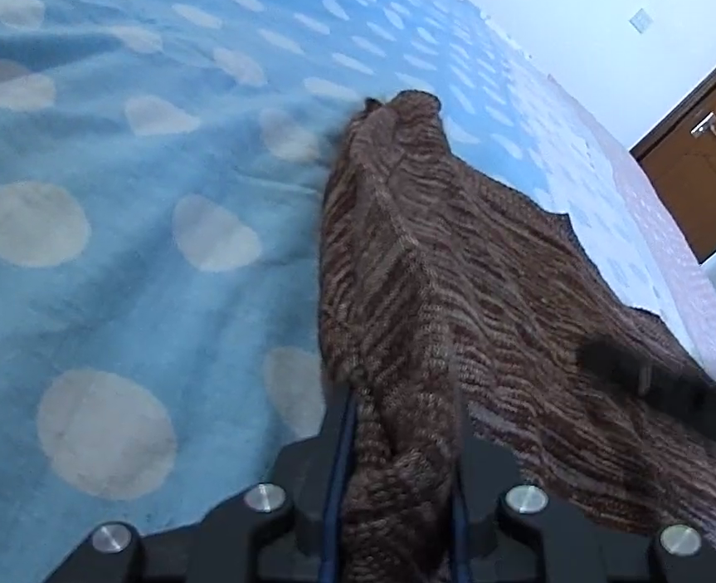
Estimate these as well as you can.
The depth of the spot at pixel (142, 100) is 16.3 centimetres.
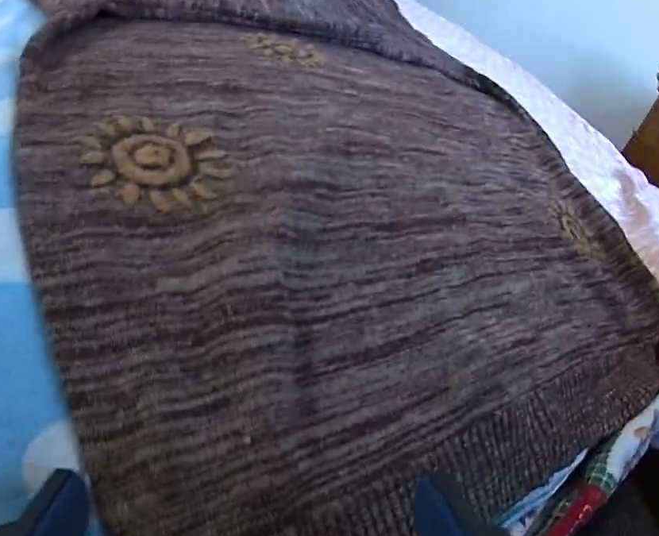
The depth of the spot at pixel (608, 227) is 33.8 centimetres.
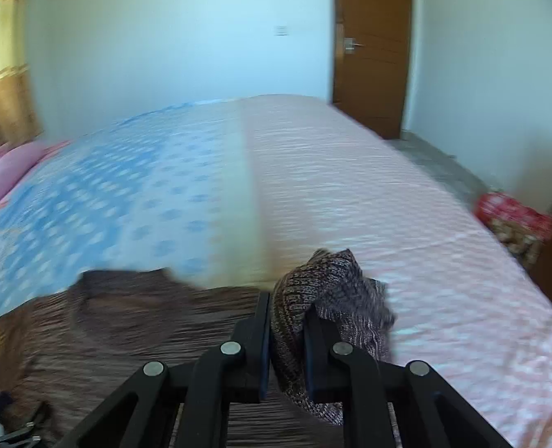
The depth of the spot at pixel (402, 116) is 220.2 centimetres.
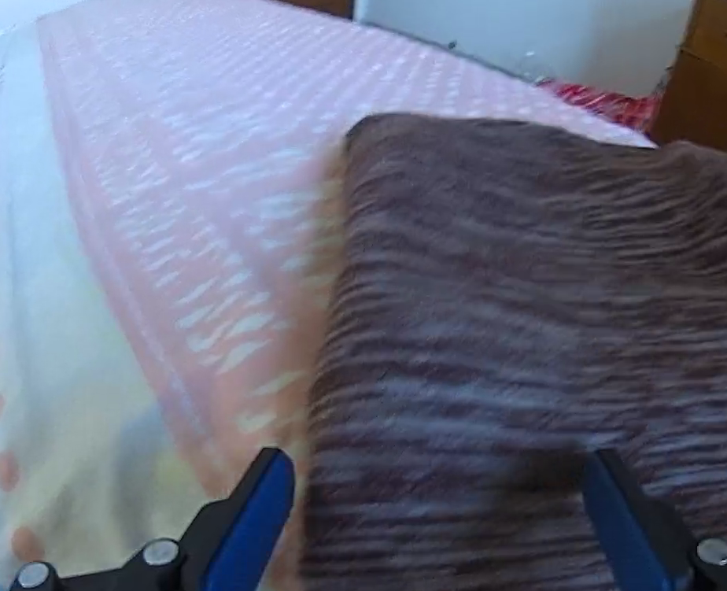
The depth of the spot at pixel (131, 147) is 29.7 centimetres.
